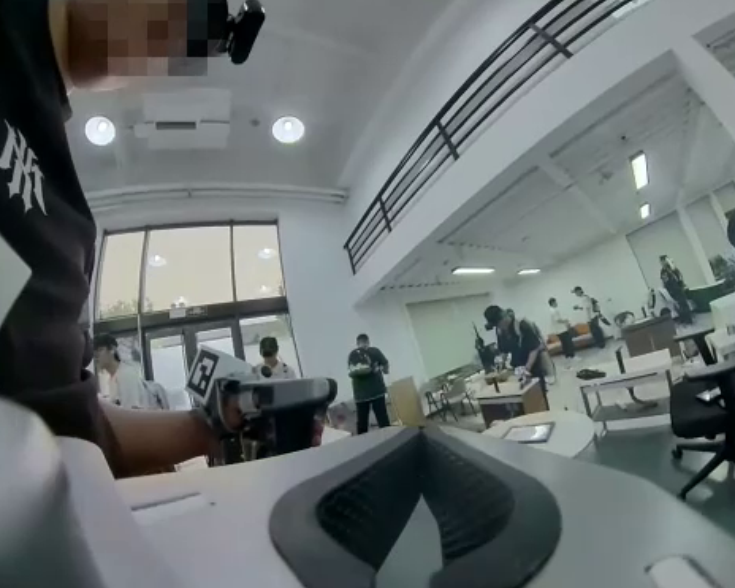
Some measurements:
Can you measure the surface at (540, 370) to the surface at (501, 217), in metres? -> 2.26 metres
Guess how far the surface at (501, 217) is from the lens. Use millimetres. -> 3121 millimetres
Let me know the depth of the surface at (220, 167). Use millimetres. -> 4417 millimetres
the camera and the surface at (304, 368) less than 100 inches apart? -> no
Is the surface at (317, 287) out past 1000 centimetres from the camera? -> no
